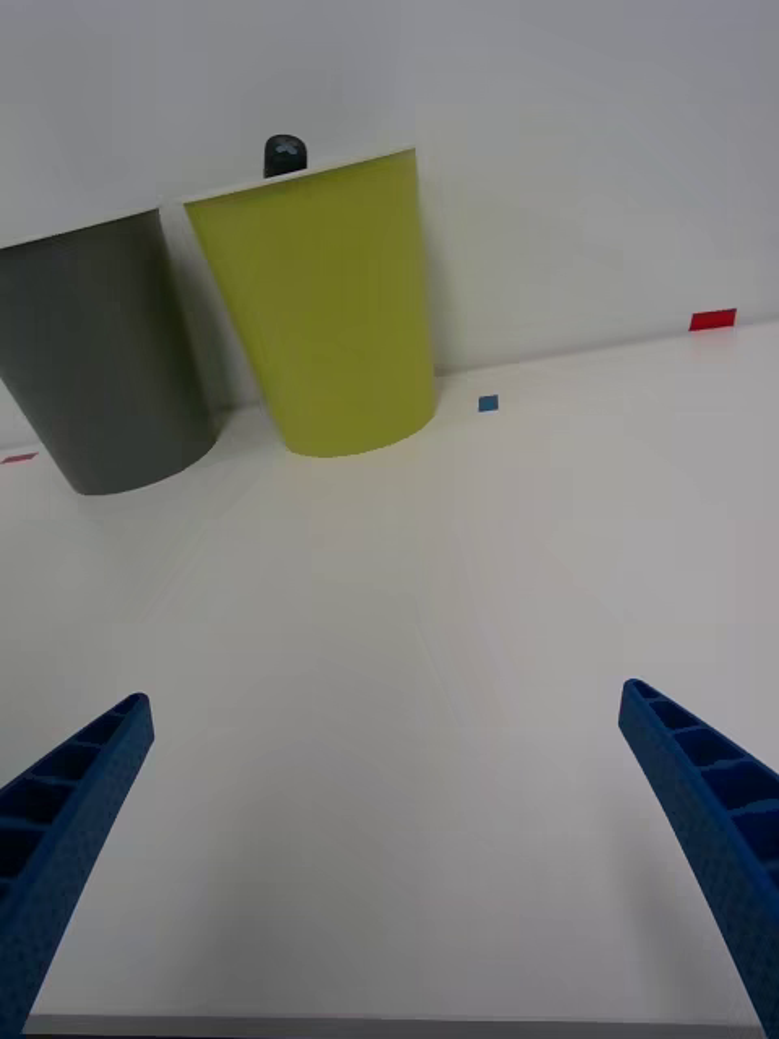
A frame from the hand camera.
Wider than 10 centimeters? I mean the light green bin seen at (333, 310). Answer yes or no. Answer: Yes.
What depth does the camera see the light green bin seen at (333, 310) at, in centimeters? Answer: 50.8 centimeters.
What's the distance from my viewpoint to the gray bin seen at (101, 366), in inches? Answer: 21.5 inches.
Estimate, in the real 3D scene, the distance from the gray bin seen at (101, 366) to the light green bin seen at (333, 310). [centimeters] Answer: 21.1 centimeters.
